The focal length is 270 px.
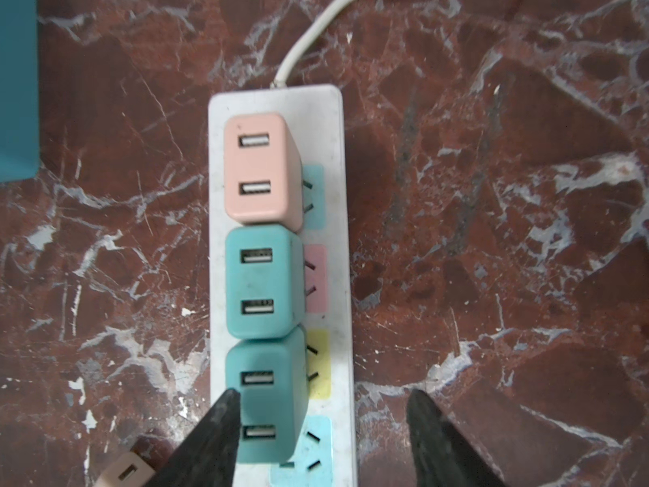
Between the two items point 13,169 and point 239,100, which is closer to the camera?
point 239,100

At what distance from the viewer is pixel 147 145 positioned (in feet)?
0.631

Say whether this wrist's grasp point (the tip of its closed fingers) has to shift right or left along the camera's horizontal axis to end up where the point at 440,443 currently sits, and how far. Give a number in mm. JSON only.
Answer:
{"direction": "right", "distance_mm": 32}

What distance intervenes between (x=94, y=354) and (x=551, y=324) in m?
0.297

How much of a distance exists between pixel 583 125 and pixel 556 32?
0.060 metres

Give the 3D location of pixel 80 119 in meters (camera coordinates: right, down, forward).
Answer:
(-0.177, -0.084, 0.197)

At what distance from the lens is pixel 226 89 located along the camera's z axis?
19.2cm

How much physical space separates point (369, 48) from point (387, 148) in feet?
0.216

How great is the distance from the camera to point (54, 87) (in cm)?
19.9

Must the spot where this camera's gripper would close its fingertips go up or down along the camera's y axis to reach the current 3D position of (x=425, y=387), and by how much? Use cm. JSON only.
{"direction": "down", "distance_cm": 3.2}

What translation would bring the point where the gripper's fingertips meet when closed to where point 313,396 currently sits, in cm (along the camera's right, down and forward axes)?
(-0.3, 2.4, 5.0)

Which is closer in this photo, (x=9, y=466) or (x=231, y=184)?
(x=231, y=184)

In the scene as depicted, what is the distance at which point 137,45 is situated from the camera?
198 millimetres

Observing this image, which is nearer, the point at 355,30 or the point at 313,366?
the point at 313,366

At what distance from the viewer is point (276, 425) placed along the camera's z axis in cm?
10.0

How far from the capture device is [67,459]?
7.08 inches

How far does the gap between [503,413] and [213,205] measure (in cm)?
20.8

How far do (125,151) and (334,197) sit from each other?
0.514 ft

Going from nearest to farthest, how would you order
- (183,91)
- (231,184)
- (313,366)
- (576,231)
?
1. (231,184)
2. (313,366)
3. (576,231)
4. (183,91)

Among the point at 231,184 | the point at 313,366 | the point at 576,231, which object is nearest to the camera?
the point at 231,184

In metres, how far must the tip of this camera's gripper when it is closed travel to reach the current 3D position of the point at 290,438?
0.020

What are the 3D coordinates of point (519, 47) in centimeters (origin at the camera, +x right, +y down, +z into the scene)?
(12.7, -11.9, 18.1)

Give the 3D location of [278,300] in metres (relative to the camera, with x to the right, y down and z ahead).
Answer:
(-0.017, 0.020, 0.103)

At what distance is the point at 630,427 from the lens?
16.2 centimetres

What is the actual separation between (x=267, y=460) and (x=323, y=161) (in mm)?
129

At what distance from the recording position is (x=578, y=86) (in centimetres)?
17.8

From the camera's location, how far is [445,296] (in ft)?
0.569
